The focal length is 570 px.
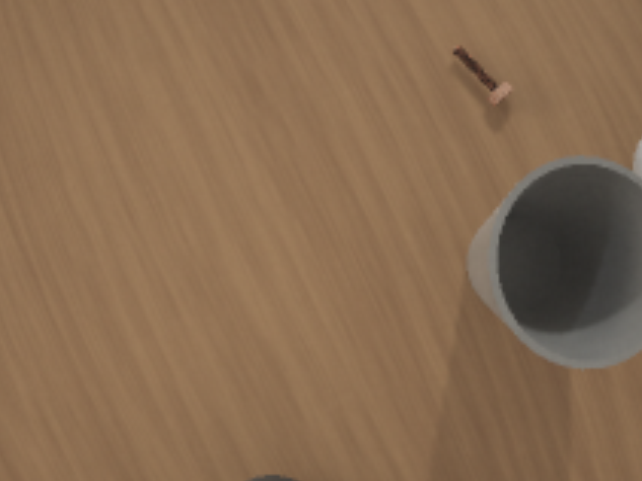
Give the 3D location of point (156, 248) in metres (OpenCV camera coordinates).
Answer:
(-0.089, 0.002, 0.300)

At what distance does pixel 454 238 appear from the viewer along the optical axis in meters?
0.29

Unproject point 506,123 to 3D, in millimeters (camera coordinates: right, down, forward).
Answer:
(97, -66, 290)

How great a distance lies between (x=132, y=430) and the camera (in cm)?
29.6

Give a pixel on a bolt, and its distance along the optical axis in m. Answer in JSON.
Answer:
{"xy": [485, 77], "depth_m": 0.284}

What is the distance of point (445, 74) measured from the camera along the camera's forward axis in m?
0.29

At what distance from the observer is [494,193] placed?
0.948 feet

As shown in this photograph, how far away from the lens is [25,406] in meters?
0.30

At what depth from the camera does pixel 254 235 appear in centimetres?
29.7

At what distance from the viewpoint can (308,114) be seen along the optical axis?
29.8 centimetres

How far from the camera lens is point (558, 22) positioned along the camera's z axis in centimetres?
29.1

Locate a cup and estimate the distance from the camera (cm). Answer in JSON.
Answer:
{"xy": [579, 263], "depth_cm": 26.0}
